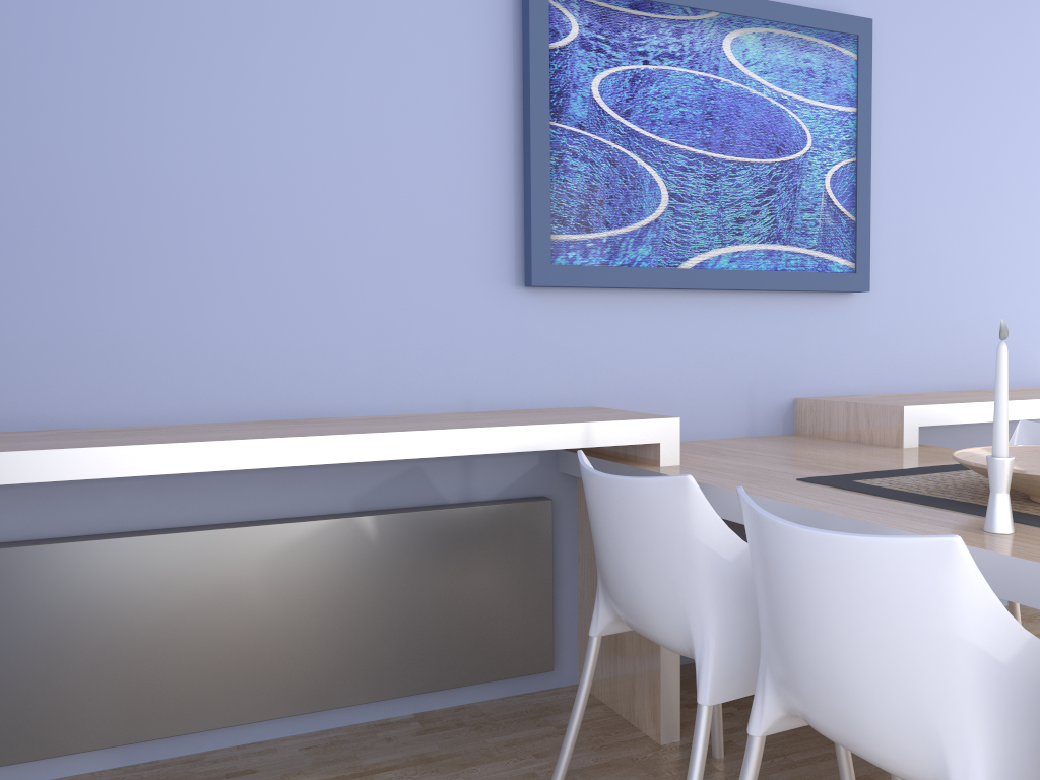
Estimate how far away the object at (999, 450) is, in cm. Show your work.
Edges: (1002, 320), (1001, 533)
Real size ≈ 34.7 cm
Size in pixels = √((1002 − 1001)² + (533 − 320)²) = 213 px
Focal length ≈ 900 px
Depth = focal length × real size / size in pixels = 900 × 34.7 / 213 = 146.6 cm
